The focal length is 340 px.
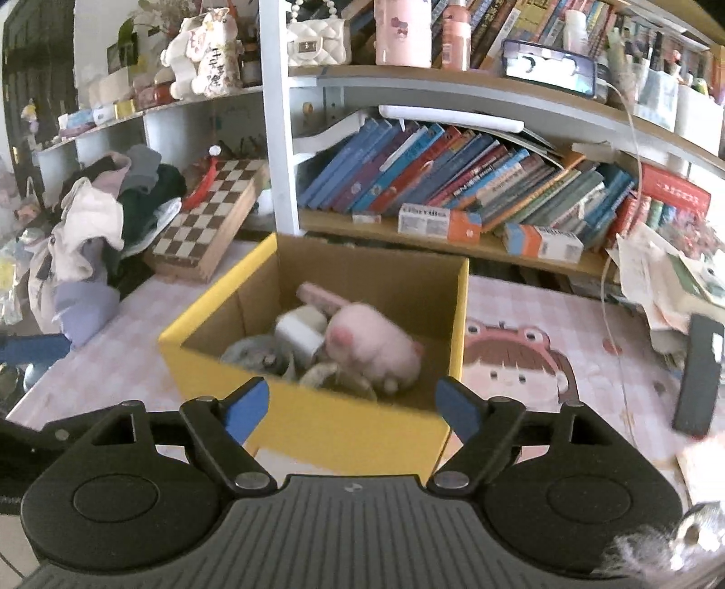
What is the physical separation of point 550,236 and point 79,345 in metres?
0.788

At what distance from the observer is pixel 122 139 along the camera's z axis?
88.4cm

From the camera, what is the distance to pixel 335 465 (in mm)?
262

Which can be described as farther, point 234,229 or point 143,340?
point 234,229

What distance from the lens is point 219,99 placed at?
79.1cm

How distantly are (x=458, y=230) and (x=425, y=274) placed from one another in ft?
0.744

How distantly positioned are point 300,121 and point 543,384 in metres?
0.633

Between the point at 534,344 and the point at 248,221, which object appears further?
the point at 248,221

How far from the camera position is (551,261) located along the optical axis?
512 millimetres

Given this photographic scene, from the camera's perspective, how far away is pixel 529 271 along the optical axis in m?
0.587

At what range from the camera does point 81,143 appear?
0.729 meters

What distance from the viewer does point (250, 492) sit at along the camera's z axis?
5.3 cm

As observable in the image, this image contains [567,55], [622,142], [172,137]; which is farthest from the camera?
[172,137]

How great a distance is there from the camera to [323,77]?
1.721 feet

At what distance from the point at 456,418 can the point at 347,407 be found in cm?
10.6

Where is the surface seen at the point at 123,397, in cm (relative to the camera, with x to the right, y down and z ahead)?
(-28.0, 11.5, 33.2)

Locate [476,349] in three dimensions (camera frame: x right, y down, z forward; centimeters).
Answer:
(15.6, 5.9, 40.4)

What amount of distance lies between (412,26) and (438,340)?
0.442 meters

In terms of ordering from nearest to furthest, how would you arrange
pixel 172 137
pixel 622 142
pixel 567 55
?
pixel 567 55
pixel 622 142
pixel 172 137

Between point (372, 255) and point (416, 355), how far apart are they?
0.403 ft

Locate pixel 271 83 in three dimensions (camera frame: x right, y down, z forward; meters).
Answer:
(-0.132, -0.359, 0.458)

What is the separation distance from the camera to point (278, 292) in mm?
445
